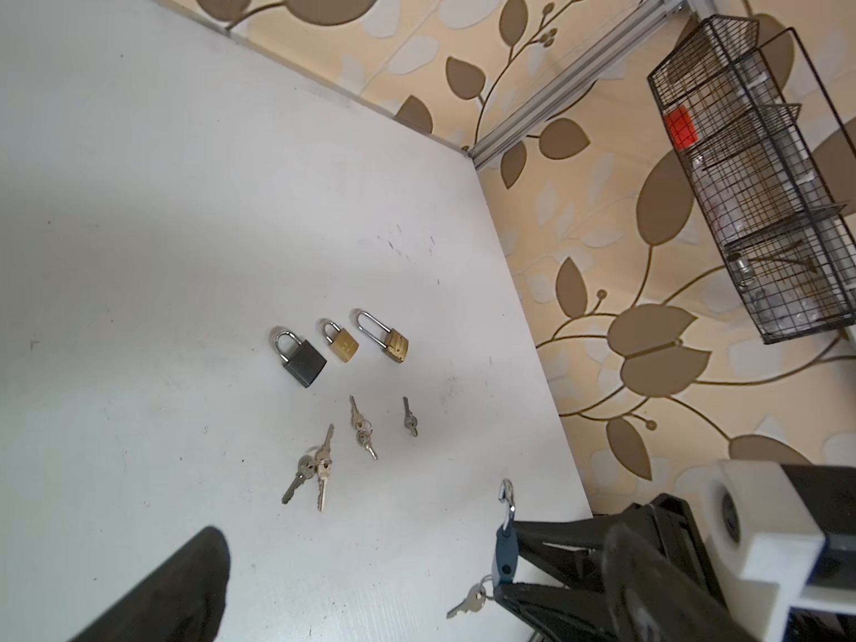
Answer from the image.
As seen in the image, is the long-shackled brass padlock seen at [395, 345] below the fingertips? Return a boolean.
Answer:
False.
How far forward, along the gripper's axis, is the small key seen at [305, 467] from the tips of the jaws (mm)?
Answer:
177 millimetres ahead.
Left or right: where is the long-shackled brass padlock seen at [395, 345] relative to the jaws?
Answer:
Should be left.
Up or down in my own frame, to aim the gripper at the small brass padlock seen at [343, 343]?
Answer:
To aim directly at the small brass padlock seen at [343, 343], the end effector must shift, in its own frame, down.
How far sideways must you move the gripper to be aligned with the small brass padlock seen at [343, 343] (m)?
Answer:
It comes to 0.072 metres to the left.
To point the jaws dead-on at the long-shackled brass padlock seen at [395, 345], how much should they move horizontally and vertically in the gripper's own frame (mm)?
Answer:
It's 22 millimetres to the left and 113 millimetres down.
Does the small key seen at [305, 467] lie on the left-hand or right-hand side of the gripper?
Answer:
The answer is left.
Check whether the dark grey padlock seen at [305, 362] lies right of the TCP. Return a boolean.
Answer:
False
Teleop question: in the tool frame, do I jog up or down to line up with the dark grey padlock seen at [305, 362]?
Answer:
In the end effector's frame, the vertical direction toward the dark grey padlock seen at [305, 362] is down.
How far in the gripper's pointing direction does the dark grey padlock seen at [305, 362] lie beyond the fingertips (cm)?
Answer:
23.2 centimetres.
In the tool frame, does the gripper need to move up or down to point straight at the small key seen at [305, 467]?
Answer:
To aim directly at the small key seen at [305, 467], the end effector must shift, in its own frame, down.
